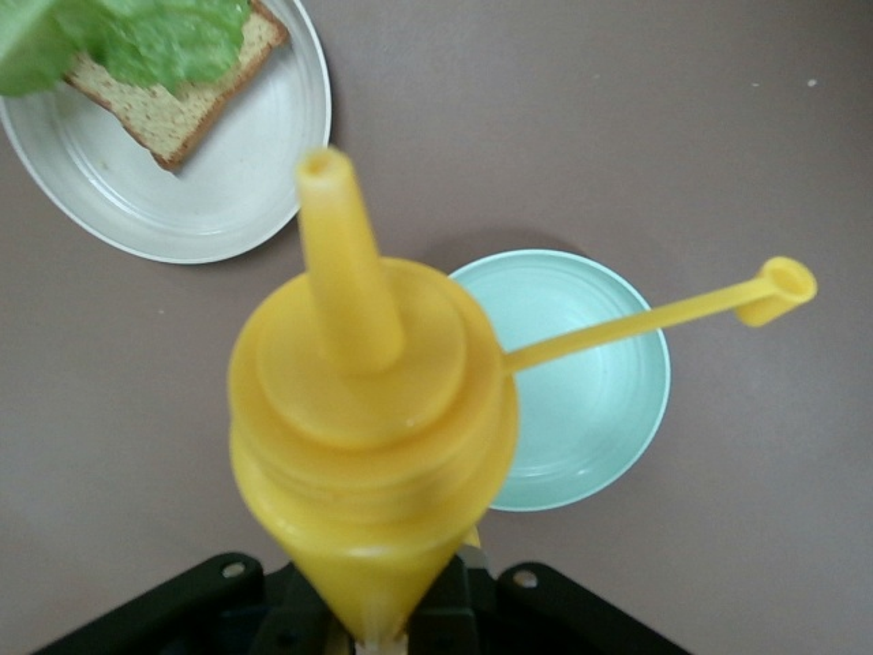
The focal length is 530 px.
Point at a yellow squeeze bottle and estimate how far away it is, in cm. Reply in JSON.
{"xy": [374, 405], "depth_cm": 8.2}
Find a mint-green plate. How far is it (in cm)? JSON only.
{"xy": [592, 405], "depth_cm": 39.5}
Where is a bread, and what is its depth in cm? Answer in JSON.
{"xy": [168, 123], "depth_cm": 31.8}
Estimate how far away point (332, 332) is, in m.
0.08
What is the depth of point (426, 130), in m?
0.34
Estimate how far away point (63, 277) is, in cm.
37.2
